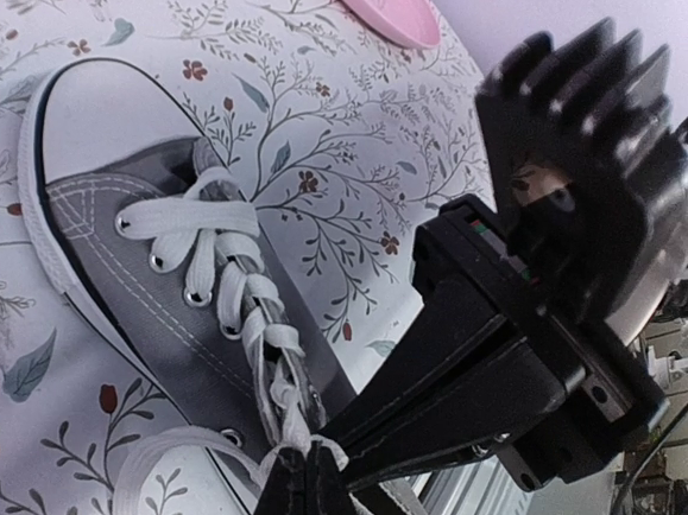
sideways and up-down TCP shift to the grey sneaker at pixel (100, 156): Left: 2.7 in, up: 2.6 in.
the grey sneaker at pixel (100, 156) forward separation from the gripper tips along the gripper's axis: 2.4 in.
